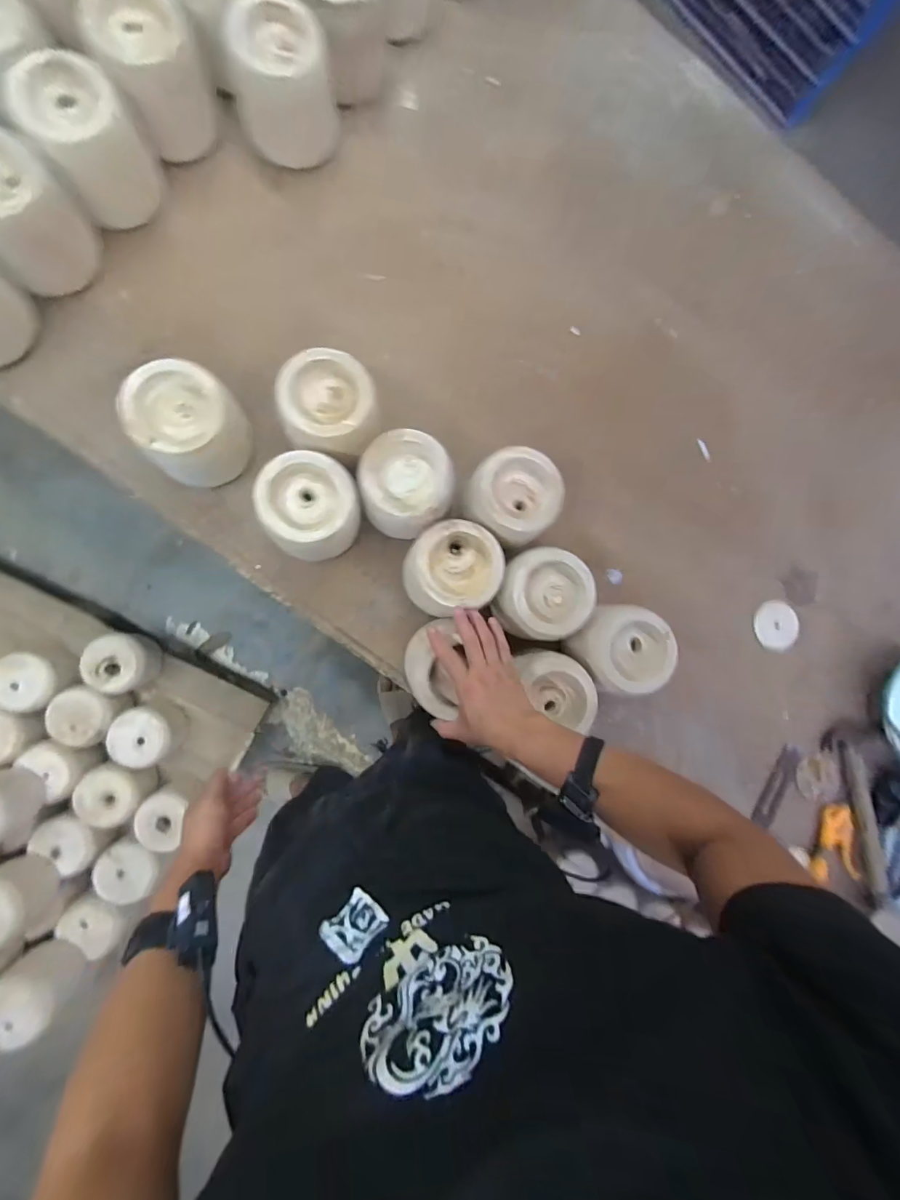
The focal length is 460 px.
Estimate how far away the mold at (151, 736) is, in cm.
111.1
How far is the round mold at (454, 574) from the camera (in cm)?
68.1
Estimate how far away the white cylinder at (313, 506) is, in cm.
65.2
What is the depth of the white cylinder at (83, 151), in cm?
63.0
